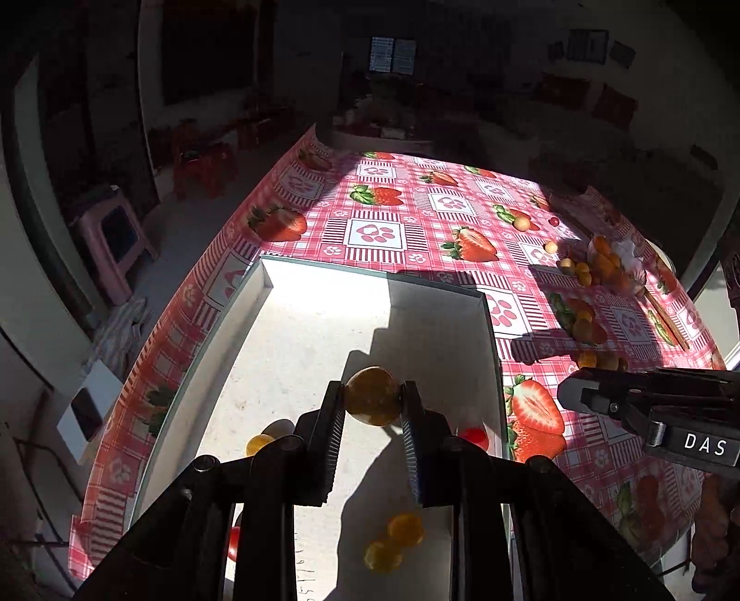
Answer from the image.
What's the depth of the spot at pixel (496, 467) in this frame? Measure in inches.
2.7 in
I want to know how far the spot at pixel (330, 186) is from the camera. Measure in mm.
443 mm
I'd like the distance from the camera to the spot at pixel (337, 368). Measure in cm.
21.1 cm
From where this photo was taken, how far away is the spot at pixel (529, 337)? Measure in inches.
10.1 in
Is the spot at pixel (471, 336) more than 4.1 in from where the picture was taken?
yes
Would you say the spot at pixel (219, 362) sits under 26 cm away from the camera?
yes
